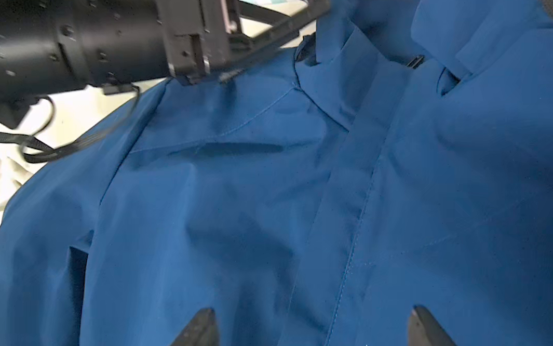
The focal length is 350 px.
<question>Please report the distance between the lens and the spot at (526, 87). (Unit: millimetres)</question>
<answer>About 146 millimetres.</answer>
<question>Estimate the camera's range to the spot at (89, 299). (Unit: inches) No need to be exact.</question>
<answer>The camera is 11 inches from the spot at (89, 299).</answer>
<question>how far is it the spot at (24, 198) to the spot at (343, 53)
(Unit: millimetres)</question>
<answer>Around 309 millimetres.</answer>
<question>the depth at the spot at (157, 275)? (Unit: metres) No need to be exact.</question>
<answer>Estimated at 0.25 metres.</answer>
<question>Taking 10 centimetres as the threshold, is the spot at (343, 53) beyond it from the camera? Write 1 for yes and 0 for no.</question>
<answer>1</answer>
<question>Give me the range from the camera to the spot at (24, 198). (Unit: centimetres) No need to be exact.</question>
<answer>About 35 centimetres.</answer>
